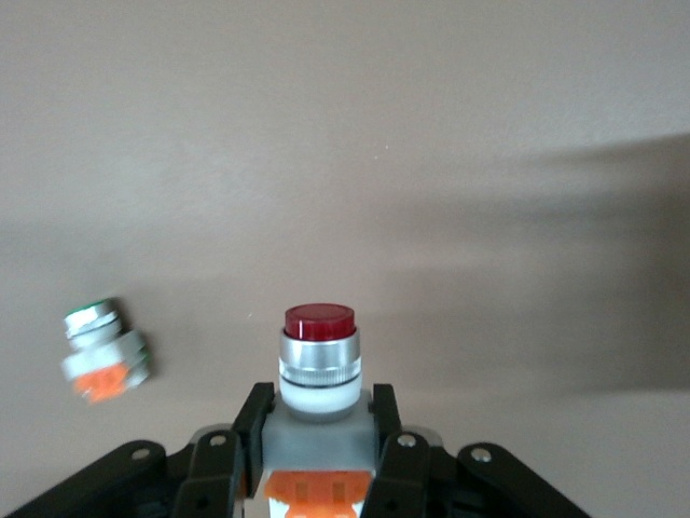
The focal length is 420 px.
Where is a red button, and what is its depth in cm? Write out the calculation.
Pixel: (315, 323)
Opposite edges: (286, 322), (354, 322)
Apparent span = 354 - 286 = 68 px
Physical span ≈ 2.2 cm
Depth = focal length * physical span / apparent span = 420 * 2.2 / 68 = 13.6 cm
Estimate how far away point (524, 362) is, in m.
0.294
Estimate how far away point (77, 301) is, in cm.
29.5
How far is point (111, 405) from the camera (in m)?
0.308
